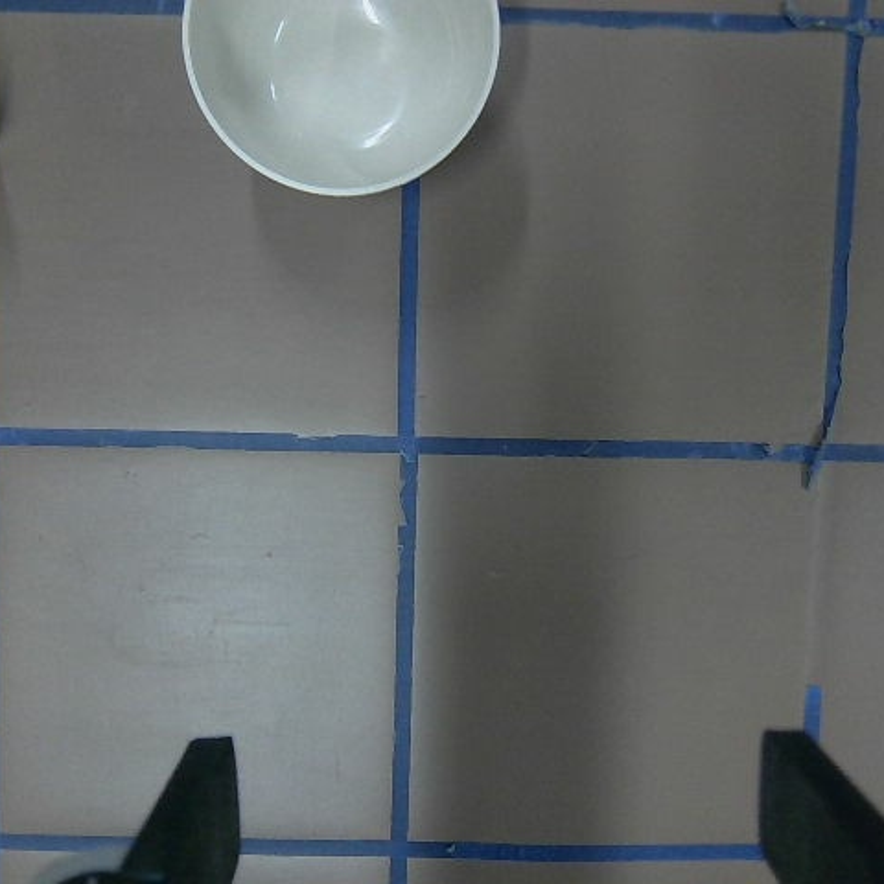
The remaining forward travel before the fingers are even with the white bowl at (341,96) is 33.3 centimeters.
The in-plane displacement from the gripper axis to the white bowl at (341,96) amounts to 6.2 centimeters left and 21.2 centimeters up.
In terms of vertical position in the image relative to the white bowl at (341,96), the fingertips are further down.
